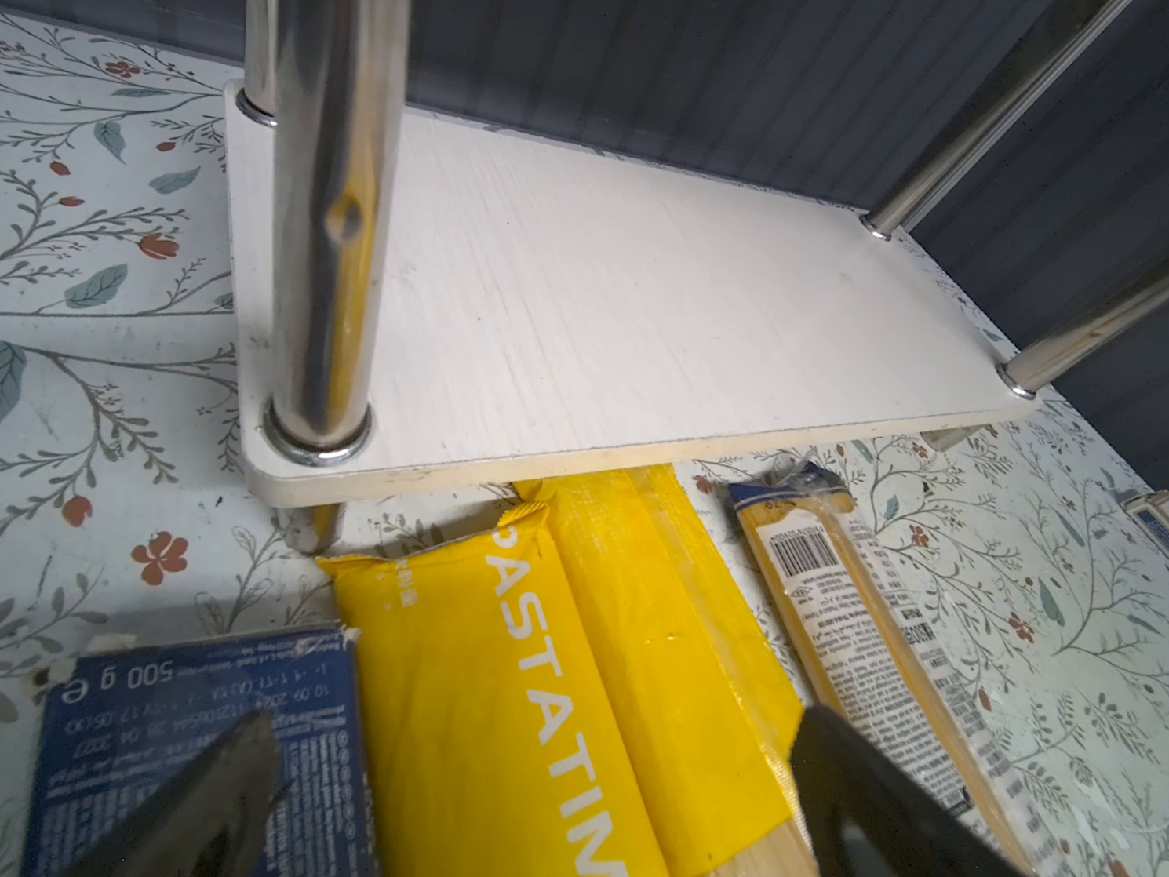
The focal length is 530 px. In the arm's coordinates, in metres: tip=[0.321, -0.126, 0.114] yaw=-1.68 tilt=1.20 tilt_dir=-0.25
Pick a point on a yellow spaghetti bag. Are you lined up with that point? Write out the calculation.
Yellow spaghetti bag: at (505, 793)
Where the gripper would land if lowered straight down: (444, 797)
Gap right in the picture ≈ 0.017 m
Gap up in the picture ≈ 0.001 m
Picture right, in the arm's axes = (cos(yaw), sin(yaw)) = (cos(-1.68), sin(-1.68)) = (-0.109, -0.994)
Picture up, in the arm's axes = (-sin(yaw), cos(yaw)) = (0.994, -0.109)
Move = gap right × picture right + gap up × picture up = 0.017 × (-0.109, -0.994) + 0.001 × (0.994, -0.109) = (-0.001, -0.017) m
Target = tip + move = (0.321, -0.126) + (-0.001, -0.017) = (0.320, -0.143) m
Distance to move = √((-0.001)² + (-0.017)²) = 0.017 m
Lined up (within 0.02 m)? 0.017 < 0.02, so yes
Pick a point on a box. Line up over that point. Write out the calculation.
Box: at (144, 704)
Where the gripper would land if lowered straight down: (444, 797)
Gap right in the picture ≈ -0.079 m
Gap up in the picture ≈ 0.012 m
Picture right, in the arm's axes = (cos(yaw), sin(yaw)) = (cos(-1.68), sin(-1.68)) = (-0.109, -0.994)
Picture up, in the arm's axes = (-sin(yaw), cos(yaw)) = (0.994, -0.109)
Move = gap right × picture right + gap up × picture up = -0.079 × (-0.109, -0.994) + 0.012 × (0.994, -0.109) = (0.021, 0.077) m
Target = tip + move = (0.321, -0.126) + (0.021, 0.077) = (0.342, -0.049) m
Distance to move = √(0.021² + 0.077²) = 0.080 m
Lined up before the move (within 0.02 m)? 0.080 ≥ 0.02, so no
